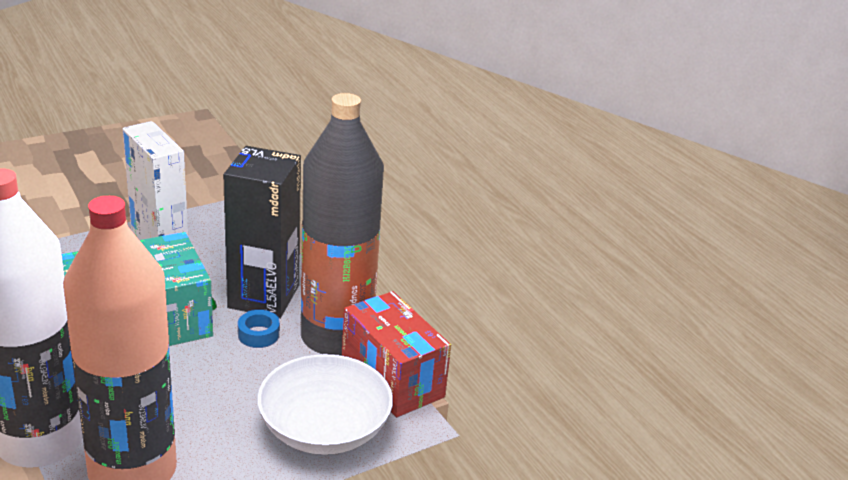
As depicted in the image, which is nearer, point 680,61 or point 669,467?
point 669,467

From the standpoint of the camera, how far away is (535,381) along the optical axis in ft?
8.864

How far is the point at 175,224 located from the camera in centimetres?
133.5

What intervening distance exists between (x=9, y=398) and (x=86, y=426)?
0.082m

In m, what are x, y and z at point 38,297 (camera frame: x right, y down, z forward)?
(-0.352, 0.053, 0.989)

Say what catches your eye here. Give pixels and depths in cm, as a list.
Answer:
- box [262,229]: 125.6 cm
- bottle [339,225]: 117.0 cm

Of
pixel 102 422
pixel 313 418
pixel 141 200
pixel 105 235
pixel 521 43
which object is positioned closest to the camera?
pixel 105 235

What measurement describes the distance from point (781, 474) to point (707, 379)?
34.1 centimetres

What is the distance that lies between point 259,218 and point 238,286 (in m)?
0.106

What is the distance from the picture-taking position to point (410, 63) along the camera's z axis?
4.272 meters

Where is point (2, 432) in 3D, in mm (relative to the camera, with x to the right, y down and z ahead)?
(-416, 190, 1068)

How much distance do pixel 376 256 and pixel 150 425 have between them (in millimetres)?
328

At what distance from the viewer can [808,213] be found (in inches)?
138.23

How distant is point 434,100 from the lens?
13.147ft

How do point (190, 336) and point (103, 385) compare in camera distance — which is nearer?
point (103, 385)

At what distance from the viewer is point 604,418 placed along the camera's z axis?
260.5cm

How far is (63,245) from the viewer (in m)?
1.418

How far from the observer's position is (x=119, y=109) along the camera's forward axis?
3.759 metres
